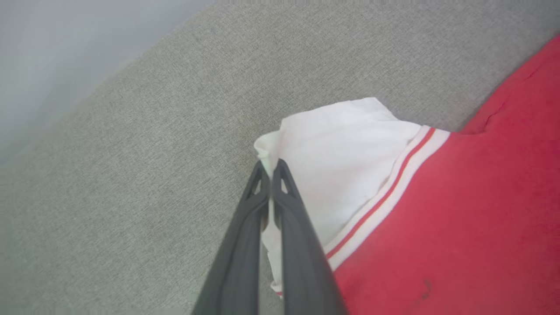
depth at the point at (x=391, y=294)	14.4 centimetres.
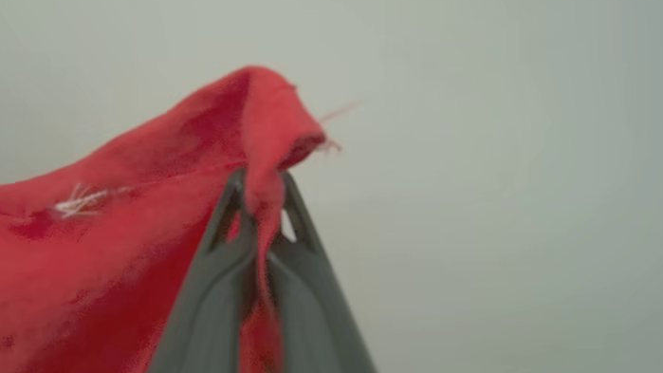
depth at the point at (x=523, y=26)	29.9 centimetres.
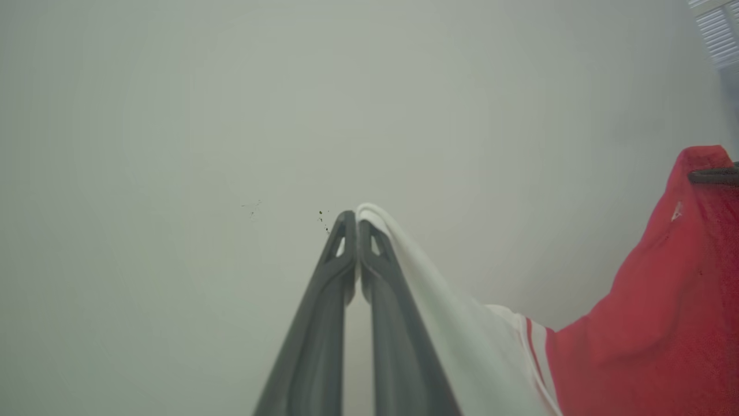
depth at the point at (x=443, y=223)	41.9 centimetres.
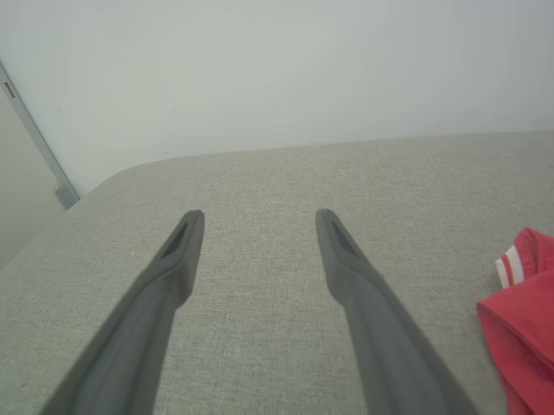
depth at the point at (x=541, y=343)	13.9 centimetres.
